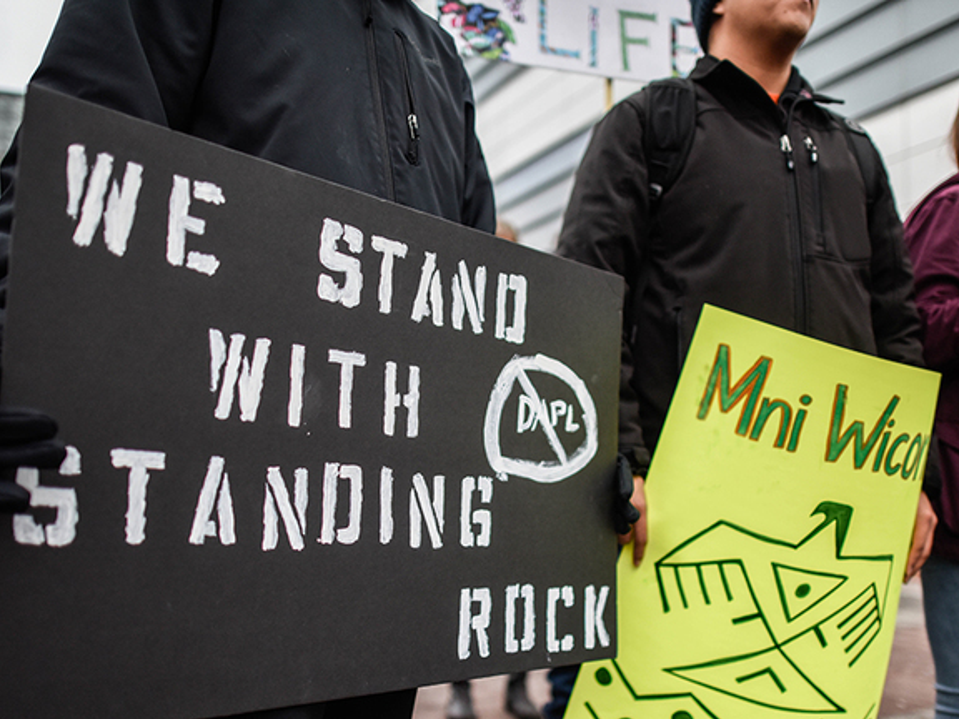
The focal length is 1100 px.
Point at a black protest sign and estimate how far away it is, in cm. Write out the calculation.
Position in the image: (285, 440)
Edge pixels: (5, 375), (605, 520)
Size in the image = sqrt((605 - 5)**2 + (520 - 375)**2) = 617 px
True size ~ 71.5 cm
Depth = focal length * true size / size in the image = 1100 * 71.5 / 617 = 127.5 cm
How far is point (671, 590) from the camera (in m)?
1.715
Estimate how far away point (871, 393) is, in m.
1.829
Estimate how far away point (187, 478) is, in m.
1.223
